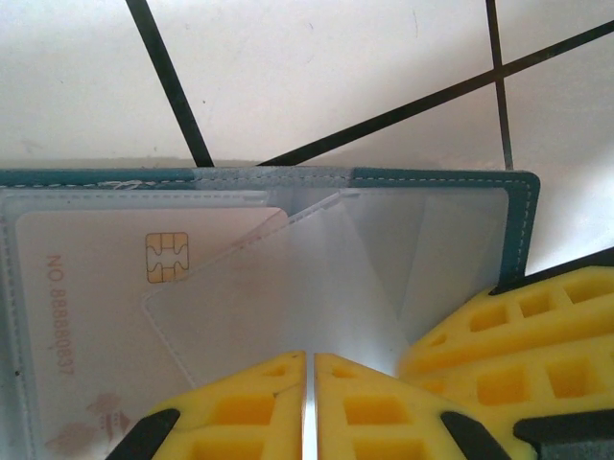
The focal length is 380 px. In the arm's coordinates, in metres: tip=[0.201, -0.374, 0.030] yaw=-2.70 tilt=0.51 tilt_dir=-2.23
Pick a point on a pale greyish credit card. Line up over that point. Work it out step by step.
Pale greyish credit card: at (103, 364)
Where the gripper would land: (299, 356)
Gap right in the picture: about -0.045 m
Gap up in the picture: about 0.008 m, after correcting for the viewing angle (in raw pixels, the point is below the landing spot)
Picture right, in the arm's axes = (cos(yaw), sin(yaw)) = (cos(-2.70), sin(-2.70)) = (-0.904, -0.427)
Picture up, in the arm's axes = (-sin(yaw), cos(yaw)) = (0.427, -0.904)
Move = gap right * picture right + gap up * picture up = -0.045 * (-0.904, -0.427) + 0.008 * (0.427, -0.904) = (0.044, 0.012) m
Target = tip + move = (0.201, -0.374) + (0.044, 0.012) = (0.245, -0.362) m
Length of the move = sqrt(0.044^2 + 0.012^2) = 0.046 m
Lined up before the move (within 0.02 m)? 0.046 >= 0.02, so no
